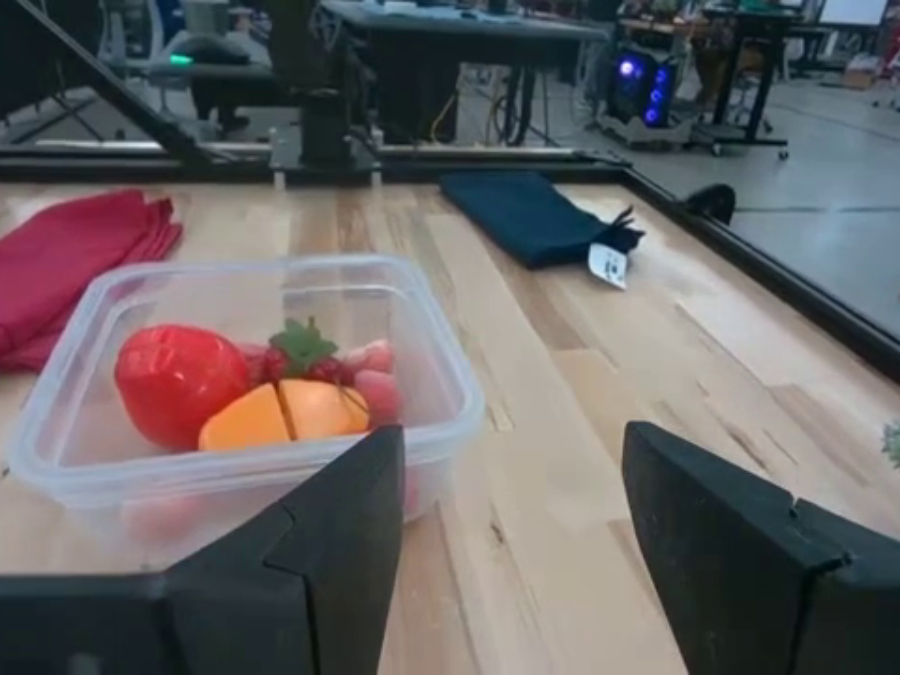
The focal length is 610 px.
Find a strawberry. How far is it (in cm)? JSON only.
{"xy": [370, 357], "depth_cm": 33.5}
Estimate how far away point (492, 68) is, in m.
1.15
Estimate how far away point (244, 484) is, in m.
0.21
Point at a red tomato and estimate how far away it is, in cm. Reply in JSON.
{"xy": [182, 366], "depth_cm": 28.0}
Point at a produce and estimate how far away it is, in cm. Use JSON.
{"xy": [244, 424], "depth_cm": 27.3}
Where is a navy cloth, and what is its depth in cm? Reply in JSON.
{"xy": [512, 203], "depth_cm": 62.5}
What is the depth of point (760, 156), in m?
4.30
